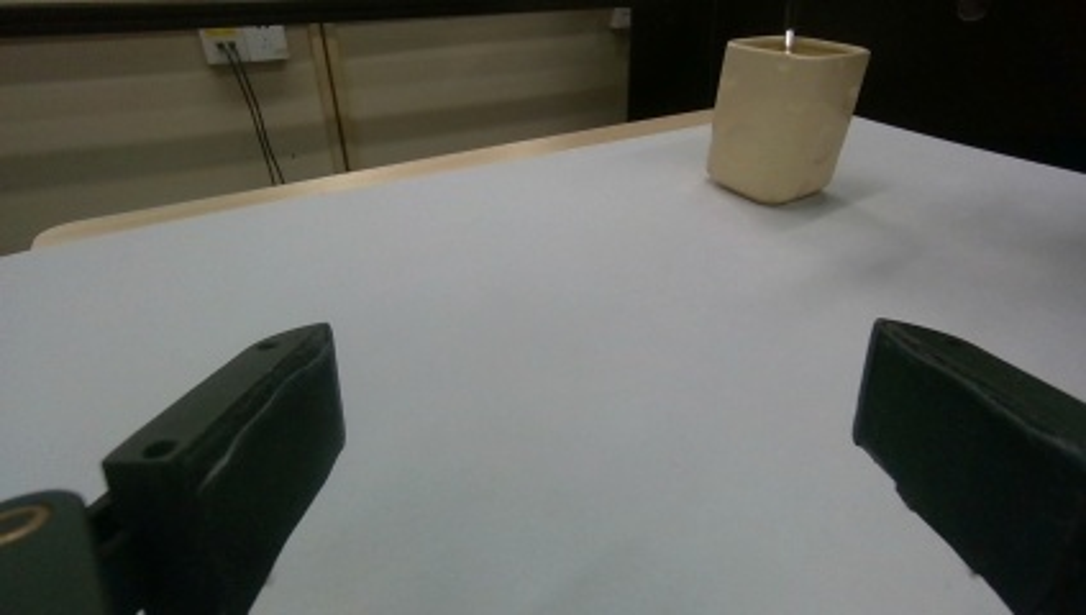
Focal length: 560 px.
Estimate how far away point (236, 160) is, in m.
1.348
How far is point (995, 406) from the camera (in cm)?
6.8
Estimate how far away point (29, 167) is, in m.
1.139
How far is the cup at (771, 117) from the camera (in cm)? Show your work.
True span ≈ 9.8 cm
Endpoints: (715, 106), (845, 132)
Span in the image = sqrt((845 - 715)^2 + (132 - 106)^2) = 133 px
Depth = focal length * true span / span in the image = 560 * 9.8 / 133 = 41.3 cm
